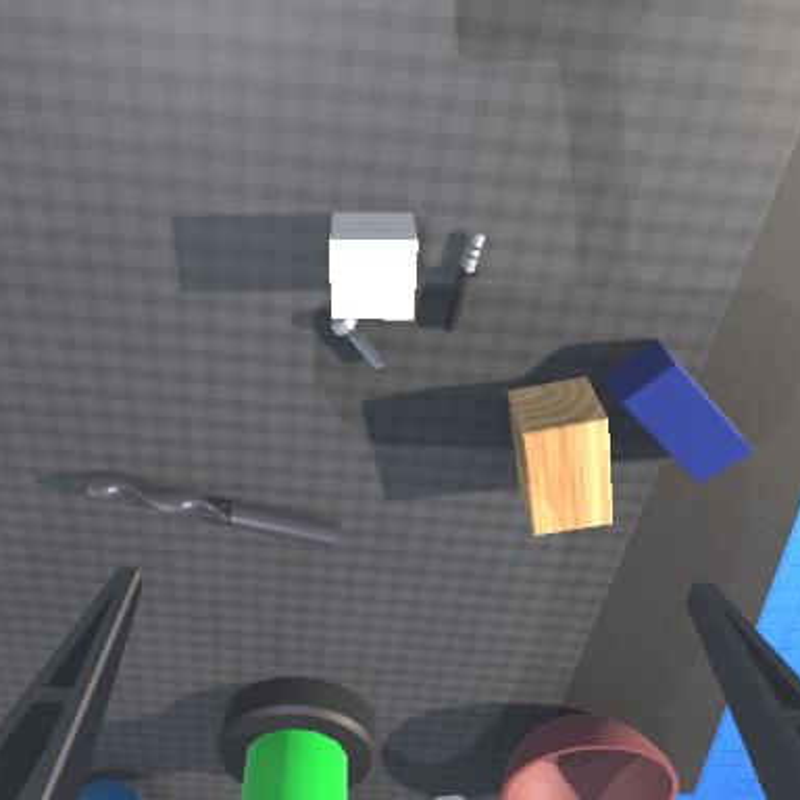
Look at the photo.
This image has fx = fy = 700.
TCP approach distance the bolt @ x=357, y=340:
14.7 centimetres
gripper approach offset of the block @ x=561, y=455:
12.4 centimetres
gripper advance to level with the cube @ x=373, y=265:
12.7 centimetres
the spot at x=709, y=505 forward separation from the gripper tips along the tool axis:
15.4 centimetres
the plug @ x=463, y=286 left-right relation to gripper:
right
fingertips to the block @ x=678, y=413:
18.2 centimetres
sideways offset of the block @ x=561, y=455 from fingertips:
right 6.5 centimetres
